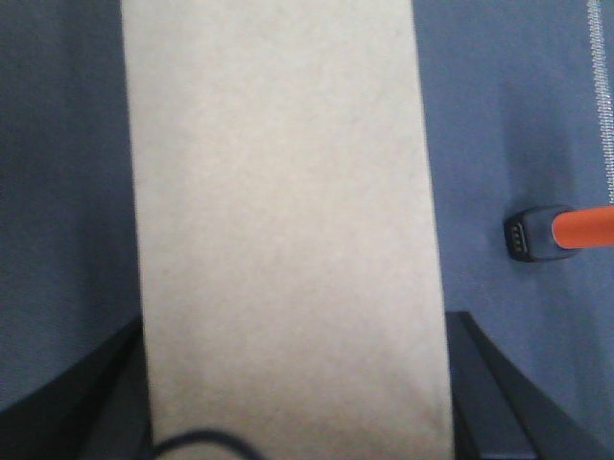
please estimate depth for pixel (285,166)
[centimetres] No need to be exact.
8 cm
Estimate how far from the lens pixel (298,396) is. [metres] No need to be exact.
0.08 m
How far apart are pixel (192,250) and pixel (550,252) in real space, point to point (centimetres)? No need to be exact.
38 cm
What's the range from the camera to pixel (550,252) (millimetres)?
385 mm
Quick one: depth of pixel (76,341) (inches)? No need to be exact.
10 in
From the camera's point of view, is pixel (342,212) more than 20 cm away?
no
